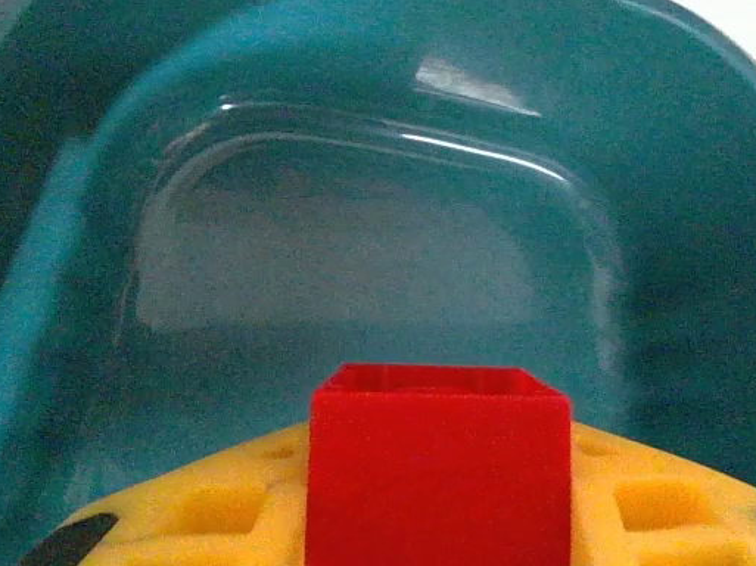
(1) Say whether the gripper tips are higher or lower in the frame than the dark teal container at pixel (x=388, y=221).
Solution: Lower
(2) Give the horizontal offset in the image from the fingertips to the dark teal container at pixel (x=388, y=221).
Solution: Left by 0.9 cm
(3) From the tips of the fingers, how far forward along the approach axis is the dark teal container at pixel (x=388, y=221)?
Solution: Approximately 7.6 cm
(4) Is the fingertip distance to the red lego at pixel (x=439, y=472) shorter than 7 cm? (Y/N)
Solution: Y
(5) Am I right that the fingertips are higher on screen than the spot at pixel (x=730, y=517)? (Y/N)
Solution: Y
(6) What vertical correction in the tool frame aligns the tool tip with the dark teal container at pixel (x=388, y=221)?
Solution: Up by 0.6 cm
